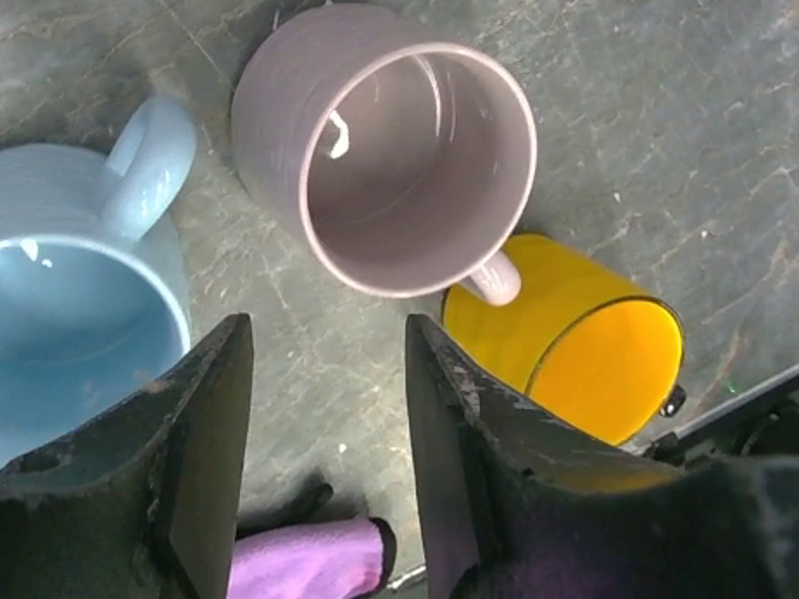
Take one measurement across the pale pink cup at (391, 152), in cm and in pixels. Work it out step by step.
Physical size ~ 11.8 cm
Edges: (233, 132), (534, 171)
Apparent size = sqrt((534 - 233)**2 + (171 - 132)**2) = 304 px
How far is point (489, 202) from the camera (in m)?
0.261
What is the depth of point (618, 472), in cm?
6.6
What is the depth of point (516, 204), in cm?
24.8
